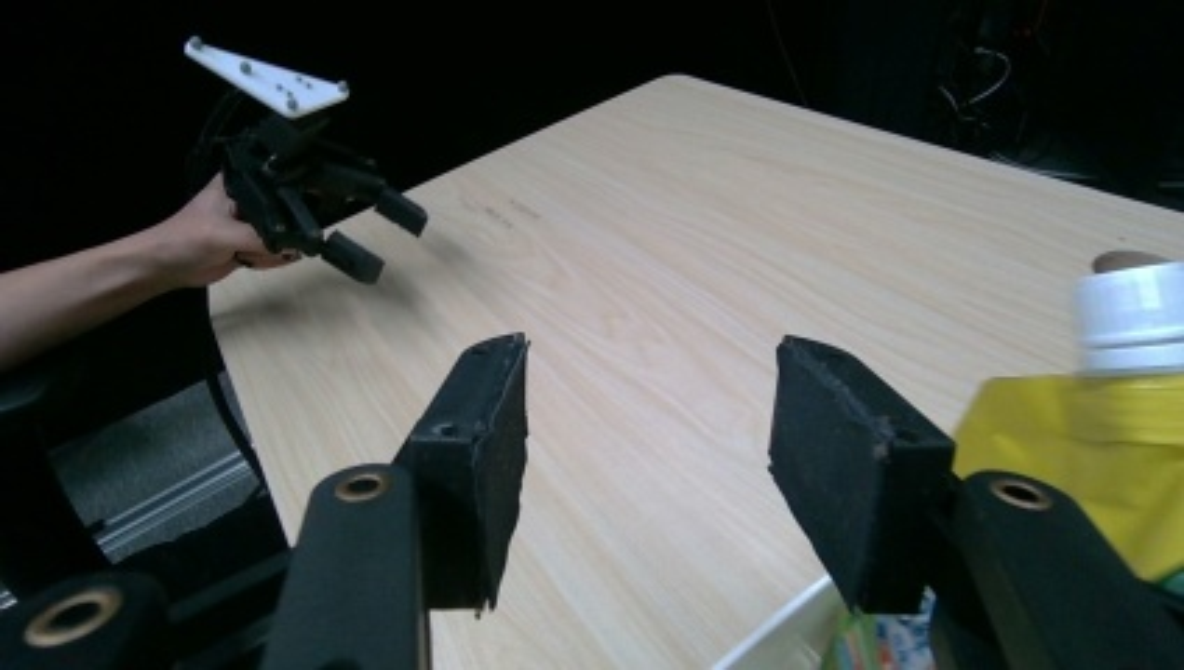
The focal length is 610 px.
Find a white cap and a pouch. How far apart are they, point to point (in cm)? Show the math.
White cap: pixel (1137, 319), depth ≈ 12.0 cm
Pouch: pixel (1076, 450), depth ≈ 13.6 cm
Offset across the image ≈ 2.9 cm
Depth offset = 13.6 - 12.0 = 1.6 cm
Straight-line distance = sqrt(offset across the image^2 + depth offset^2) = sqrt(2.9^2 + 1.6^2) = 3.3 cm
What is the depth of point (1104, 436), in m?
0.13
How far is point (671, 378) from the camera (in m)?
0.39
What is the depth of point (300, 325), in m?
0.51
